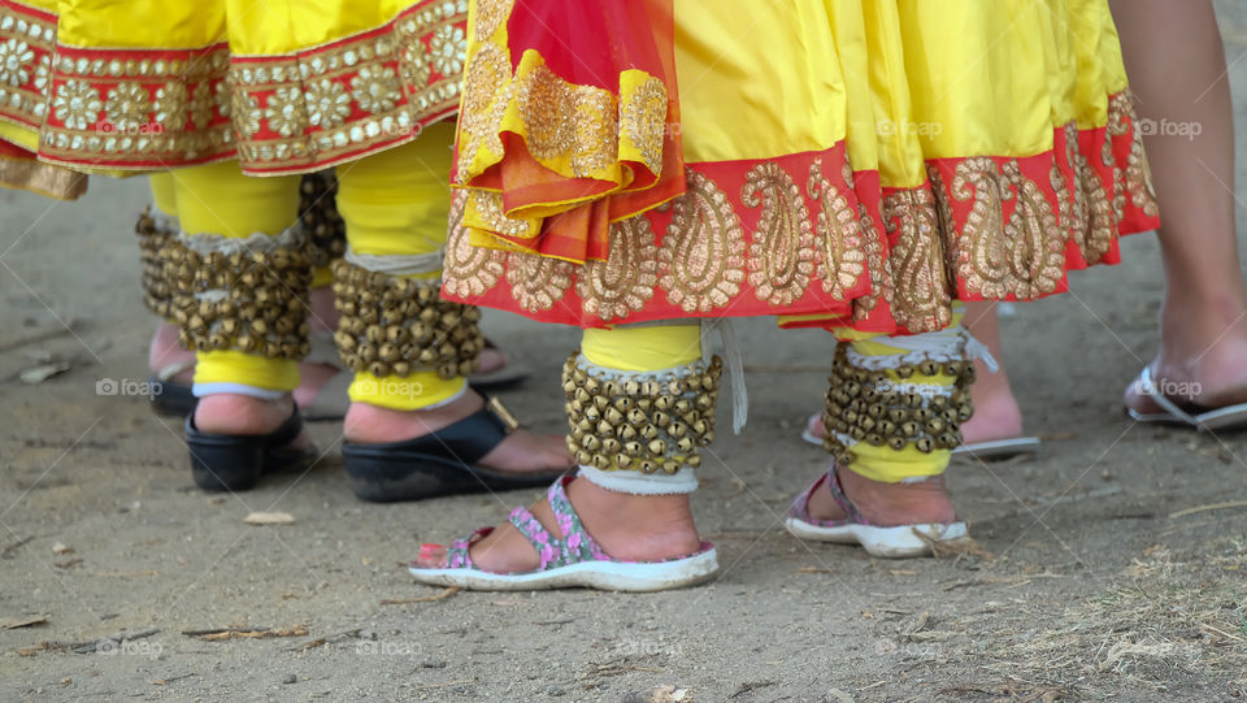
1. Please, the length of the sandal sole at column 585, row 577 in m? Tell me briefly.
Best guess, 0.23 meters.
2. What would the floral strappy sandal at column 566, row 559 measure tip to tip in m? Answer in a sentence.
I make the floral strappy sandal at column 566, row 559 about 0.24 meters.
3. Check whether the floral strappy sandal at column 566, row 559 measures more than 0.04 meters from side to side. Return a boolean.
true
4. Depth-wise, the sandal sole at column 585, row 577 or the black flip flop sandal at column 438, row 463: which comes first? Answer in a sentence.
The sandal sole is closest.
